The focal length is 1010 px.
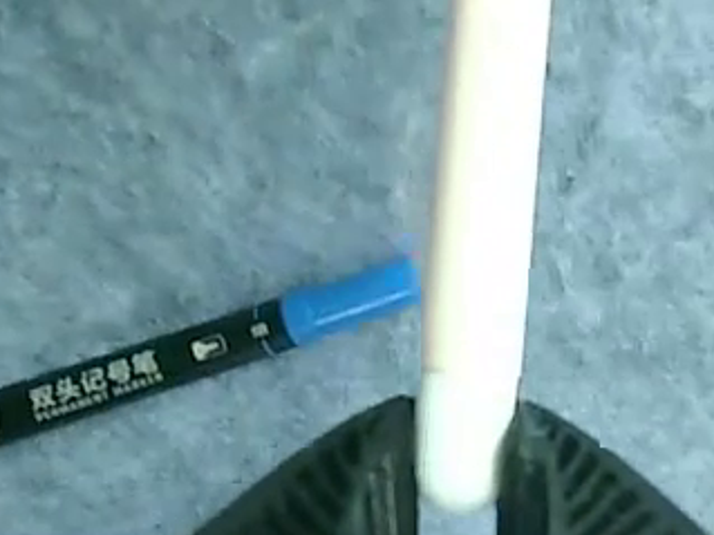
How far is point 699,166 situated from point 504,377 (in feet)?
0.25

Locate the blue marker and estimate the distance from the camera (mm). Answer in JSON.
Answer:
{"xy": [115, 379], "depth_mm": 188}

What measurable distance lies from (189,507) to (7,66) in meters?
0.09

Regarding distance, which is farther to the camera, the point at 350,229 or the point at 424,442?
the point at 350,229

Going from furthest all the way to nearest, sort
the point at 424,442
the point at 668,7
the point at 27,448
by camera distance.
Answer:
1. the point at 27,448
2. the point at 668,7
3. the point at 424,442

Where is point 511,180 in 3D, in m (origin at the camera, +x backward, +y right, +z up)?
(-0.119, 0.018, 0.010)

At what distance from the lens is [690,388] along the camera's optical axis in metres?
0.19

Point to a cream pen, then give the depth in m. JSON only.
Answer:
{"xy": [493, 121], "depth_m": 0.117}

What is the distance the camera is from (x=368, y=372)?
19.3 cm

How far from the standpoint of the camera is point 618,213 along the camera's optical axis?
0.18 metres

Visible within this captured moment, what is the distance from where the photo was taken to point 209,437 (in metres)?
0.20

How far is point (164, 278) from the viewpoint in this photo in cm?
19.1

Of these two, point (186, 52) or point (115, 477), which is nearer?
point (186, 52)

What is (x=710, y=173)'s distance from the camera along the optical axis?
178 millimetres

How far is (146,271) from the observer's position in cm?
19.1

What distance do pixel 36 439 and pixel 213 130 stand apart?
68 mm

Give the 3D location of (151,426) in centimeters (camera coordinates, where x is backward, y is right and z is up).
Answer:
(-20.0, -3.8, -3.0)

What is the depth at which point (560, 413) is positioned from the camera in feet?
0.63

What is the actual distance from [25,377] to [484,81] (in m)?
0.12
